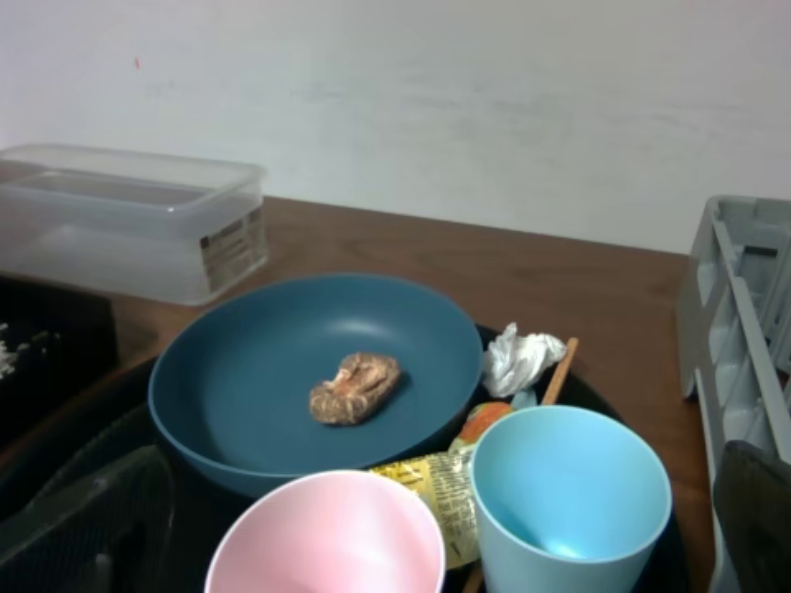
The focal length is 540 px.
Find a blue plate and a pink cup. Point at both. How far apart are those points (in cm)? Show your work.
Blue plate: at (241, 368), depth ≈ 37.9 cm
Pink cup: at (340, 534), depth ≈ 21.2 cm
Gap across the image ≈ 11.1 cm
Depth gap = 37.9 - 21.2 = 16.7 cm
Total distance = √(gap across the image² + depth gap²) = √(11.1² + 16.7²) = 20.1 cm
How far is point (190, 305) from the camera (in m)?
0.480
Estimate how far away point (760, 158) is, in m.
0.513
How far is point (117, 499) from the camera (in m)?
0.078
